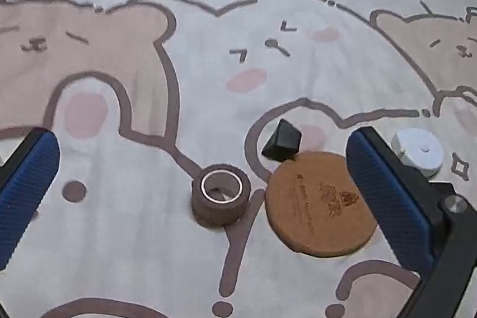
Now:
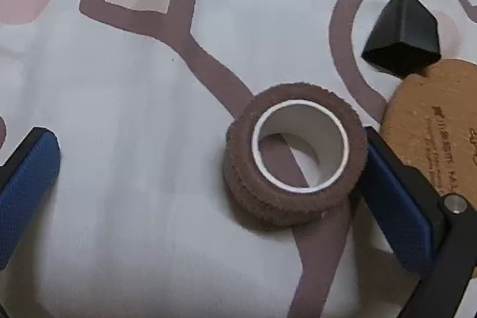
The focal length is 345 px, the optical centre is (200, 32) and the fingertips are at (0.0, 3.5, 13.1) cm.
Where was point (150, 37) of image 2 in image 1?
[157, 147]
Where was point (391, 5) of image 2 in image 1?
[276, 127]
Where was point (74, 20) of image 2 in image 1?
[116, 138]
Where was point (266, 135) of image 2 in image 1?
[210, 188]
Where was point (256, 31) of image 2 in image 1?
[207, 143]
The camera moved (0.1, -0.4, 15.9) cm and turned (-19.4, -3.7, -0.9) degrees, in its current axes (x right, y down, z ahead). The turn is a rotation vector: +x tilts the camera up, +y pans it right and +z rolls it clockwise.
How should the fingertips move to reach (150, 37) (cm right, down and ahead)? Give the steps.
Match in image 1: (157, 147)
Lens distortion: too large to triangulate
Estimated depth ~ 14.1 cm
Right of the camera = (x - centre x) * depth / focal length = (150 - 200) * 14.1 / 345 = -2.0 cm
Down from the camera = (y - centre y) * depth / focal length = (37 - 32) * 14.1 / 345 = 0.2 cm
From the fingertips = (right, down, depth) - fingertips = (-2.0, 0.2, 14.1) - (0.0, 3.5, 13.1) = (-2.0, -3.3, 1.0) cm
Between the fingers? no
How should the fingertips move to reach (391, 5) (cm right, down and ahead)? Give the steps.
Match in image 1: (276, 127)
Lens distortion: too large to triangulate
Estimated depth ~ 13.6 cm
Right of the camera ~ 8.5 cm
Down from the camera ~ -1.2 cm
From the fingertips = (right, down, depth) - fingertips = (8.5, -1.2, 13.6) - (0.0, 3.5, 13.1) = (8.5, -4.7, 0.5) cm
Between the fingers? no
